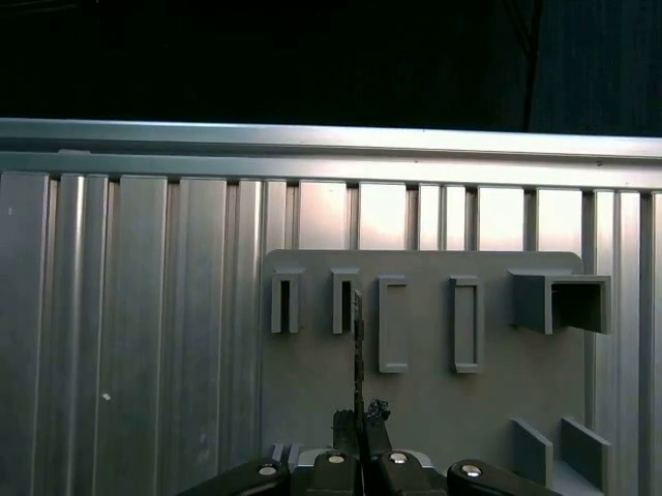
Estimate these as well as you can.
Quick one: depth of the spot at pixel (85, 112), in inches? It's 42.8 inches away.
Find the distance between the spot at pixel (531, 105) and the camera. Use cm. The camera is 109.7 centimetres from the spot at pixel (531, 105).
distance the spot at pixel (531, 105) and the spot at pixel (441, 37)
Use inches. 12.0 inches or so.
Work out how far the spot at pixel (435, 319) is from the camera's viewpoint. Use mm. Maybe 263 millimetres.
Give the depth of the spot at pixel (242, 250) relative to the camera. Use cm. Maybe 27.0 centimetres.
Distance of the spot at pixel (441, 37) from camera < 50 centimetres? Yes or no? No.
